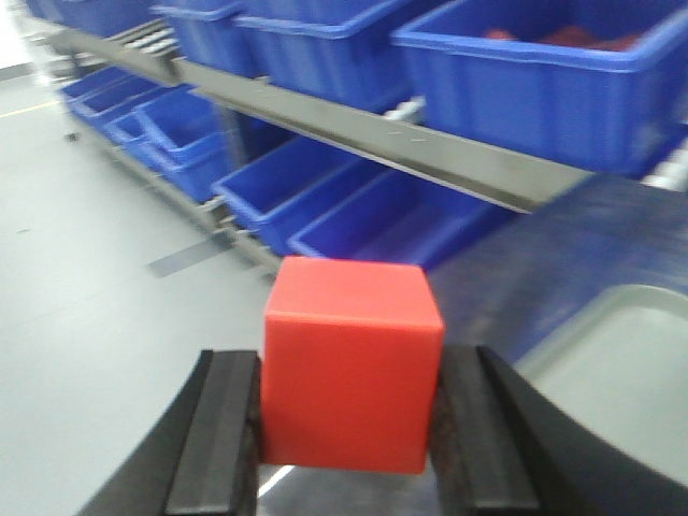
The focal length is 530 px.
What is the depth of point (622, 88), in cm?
60.7
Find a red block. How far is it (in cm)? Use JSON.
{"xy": [355, 328], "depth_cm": 10.3}
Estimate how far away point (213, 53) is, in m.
1.385
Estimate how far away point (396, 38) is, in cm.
80.4
